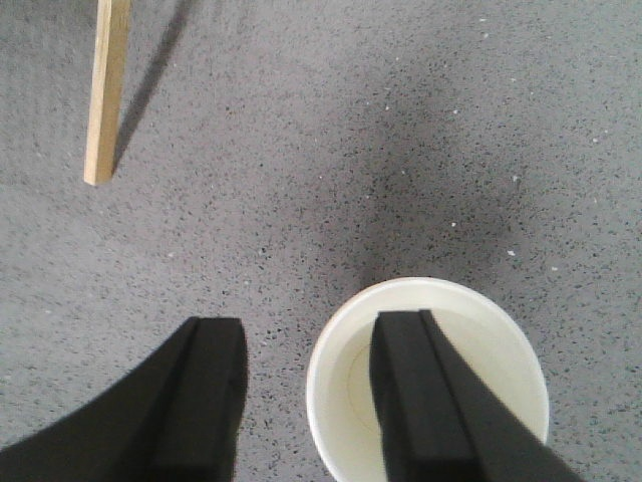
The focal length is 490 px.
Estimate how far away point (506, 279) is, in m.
0.321
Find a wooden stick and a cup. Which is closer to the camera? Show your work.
Wooden stick: pixel (106, 90), depth ≈ 34.5 cm
Cup: pixel (497, 351), depth ≈ 19.7 cm
Depths: 19.7 < 34.5
Closer to the camera: cup
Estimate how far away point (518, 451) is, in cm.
6.8
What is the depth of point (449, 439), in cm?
7.1
